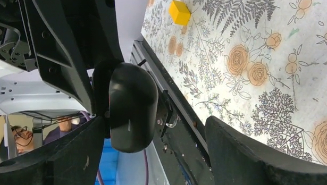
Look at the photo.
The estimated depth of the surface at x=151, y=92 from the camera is 0.136 m.
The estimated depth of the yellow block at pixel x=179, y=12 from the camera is 0.416 m.
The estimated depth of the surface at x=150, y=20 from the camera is 0.641 m.
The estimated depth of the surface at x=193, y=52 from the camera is 0.403 m.
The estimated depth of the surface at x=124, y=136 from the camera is 0.148 m.
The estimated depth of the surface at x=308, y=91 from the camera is 0.209 m.
